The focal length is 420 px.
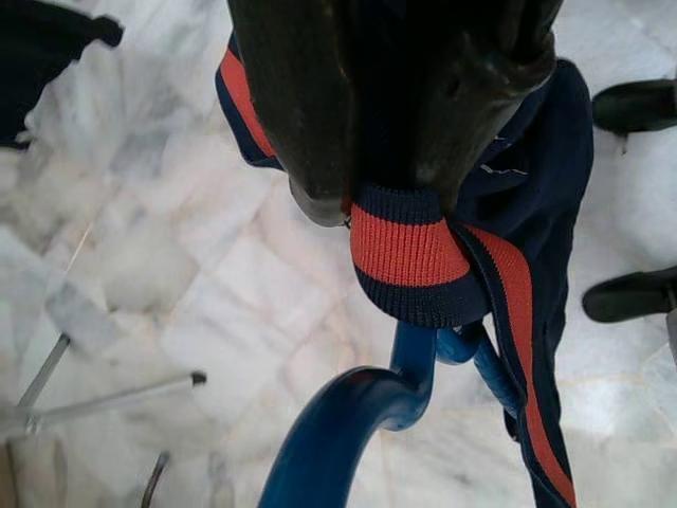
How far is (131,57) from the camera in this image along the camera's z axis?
0.910 metres

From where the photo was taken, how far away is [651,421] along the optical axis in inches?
28.16

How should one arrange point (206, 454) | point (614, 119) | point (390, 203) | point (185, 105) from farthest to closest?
point (206, 454) > point (185, 105) > point (614, 119) > point (390, 203)

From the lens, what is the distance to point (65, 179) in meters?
1.043

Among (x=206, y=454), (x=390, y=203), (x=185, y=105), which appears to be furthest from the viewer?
(x=206, y=454)

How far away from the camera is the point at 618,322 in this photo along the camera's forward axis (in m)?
0.699

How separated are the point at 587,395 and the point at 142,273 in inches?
39.18

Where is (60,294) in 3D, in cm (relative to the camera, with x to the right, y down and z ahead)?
(-76.5, 8.9, 114.2)

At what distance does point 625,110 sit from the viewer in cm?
61.6

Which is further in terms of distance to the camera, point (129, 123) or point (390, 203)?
point (129, 123)

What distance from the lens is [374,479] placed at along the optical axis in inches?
37.28

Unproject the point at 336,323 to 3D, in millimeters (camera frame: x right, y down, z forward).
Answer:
(-6, 129, 894)

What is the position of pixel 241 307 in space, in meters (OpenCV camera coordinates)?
(-0.224, 0.103, 0.962)

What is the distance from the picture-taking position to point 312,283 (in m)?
0.892

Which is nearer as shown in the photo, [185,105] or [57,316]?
[185,105]

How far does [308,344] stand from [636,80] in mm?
746

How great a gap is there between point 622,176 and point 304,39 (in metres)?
0.744

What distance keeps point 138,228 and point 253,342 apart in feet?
1.287

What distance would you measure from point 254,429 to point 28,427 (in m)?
0.463

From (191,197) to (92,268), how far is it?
376 millimetres

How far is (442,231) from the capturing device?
68 millimetres

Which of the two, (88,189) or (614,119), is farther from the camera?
(88,189)

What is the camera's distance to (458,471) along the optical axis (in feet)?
2.862
